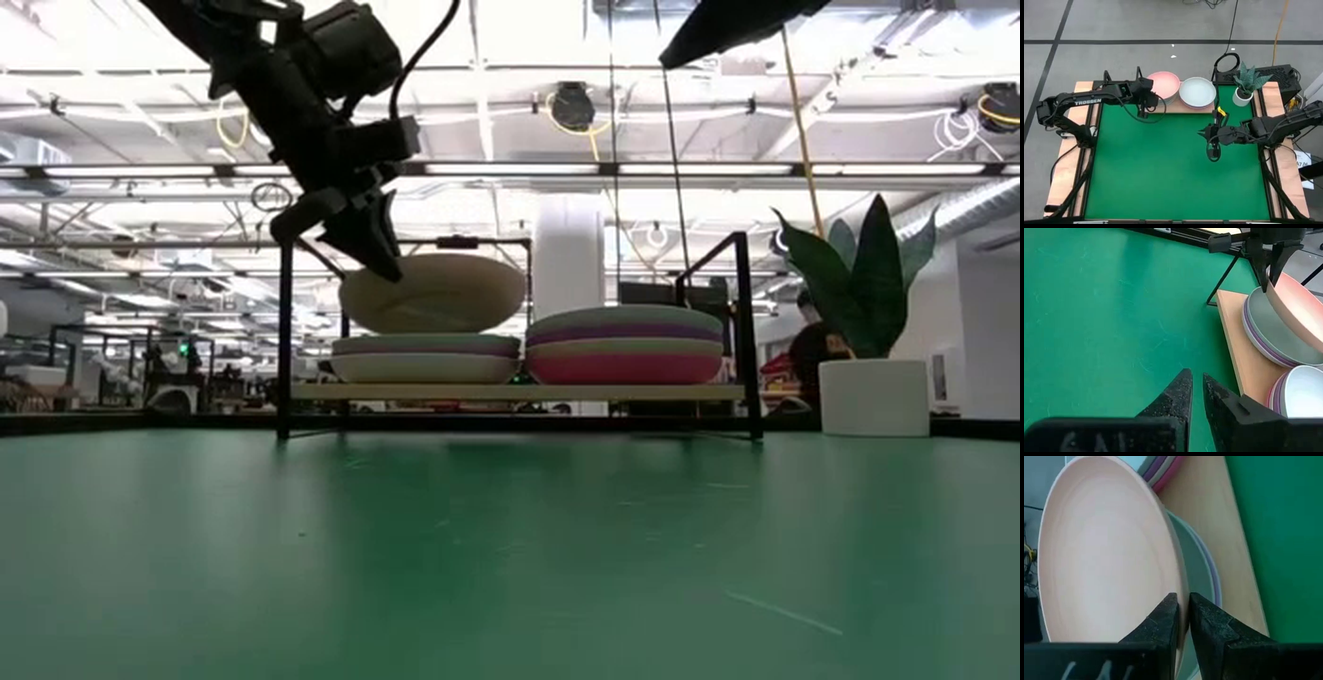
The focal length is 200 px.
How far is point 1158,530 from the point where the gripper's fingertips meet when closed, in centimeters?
5.1

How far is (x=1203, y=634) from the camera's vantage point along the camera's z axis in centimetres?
8.3

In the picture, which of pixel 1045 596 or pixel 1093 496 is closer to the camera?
pixel 1093 496

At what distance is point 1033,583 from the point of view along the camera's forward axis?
1987 mm

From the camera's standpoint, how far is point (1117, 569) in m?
0.168

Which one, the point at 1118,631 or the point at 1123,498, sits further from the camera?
the point at 1118,631

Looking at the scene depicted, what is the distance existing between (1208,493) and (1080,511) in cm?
12.4

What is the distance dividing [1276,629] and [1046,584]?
0.246 m

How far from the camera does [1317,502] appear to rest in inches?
7.85

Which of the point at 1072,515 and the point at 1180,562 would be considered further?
the point at 1072,515

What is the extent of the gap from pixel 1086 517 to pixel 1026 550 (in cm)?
246.2

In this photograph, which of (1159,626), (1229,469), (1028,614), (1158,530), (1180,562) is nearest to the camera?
(1159,626)

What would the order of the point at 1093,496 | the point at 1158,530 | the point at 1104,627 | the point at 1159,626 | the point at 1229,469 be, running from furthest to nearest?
the point at 1229,469, the point at 1104,627, the point at 1093,496, the point at 1158,530, the point at 1159,626

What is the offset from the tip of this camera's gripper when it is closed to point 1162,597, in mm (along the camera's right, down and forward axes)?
(-14, 1, 30)

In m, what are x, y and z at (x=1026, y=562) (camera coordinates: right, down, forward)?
(-1.593, -0.057, 2.106)

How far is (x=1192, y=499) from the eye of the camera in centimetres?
21.3

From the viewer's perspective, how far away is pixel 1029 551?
2082 mm

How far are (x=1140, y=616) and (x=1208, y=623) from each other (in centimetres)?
9.2

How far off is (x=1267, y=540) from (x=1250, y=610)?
0.085 meters

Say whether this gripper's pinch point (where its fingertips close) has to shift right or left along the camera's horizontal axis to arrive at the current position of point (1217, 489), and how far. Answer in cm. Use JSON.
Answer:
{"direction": "right", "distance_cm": 3.7}

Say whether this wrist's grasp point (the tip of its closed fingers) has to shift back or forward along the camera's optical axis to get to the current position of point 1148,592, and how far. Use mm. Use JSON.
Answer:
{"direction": "forward", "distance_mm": 39}

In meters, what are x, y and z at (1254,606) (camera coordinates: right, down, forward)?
(0.071, 0.033, 0.178)

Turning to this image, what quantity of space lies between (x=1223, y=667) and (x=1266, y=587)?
0.175 metres

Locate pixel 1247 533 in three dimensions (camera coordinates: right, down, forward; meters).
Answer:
(0.083, -0.040, 0.230)

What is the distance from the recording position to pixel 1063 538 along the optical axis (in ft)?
0.641

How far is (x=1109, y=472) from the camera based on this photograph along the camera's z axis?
141 millimetres

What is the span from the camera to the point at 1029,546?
210.9cm
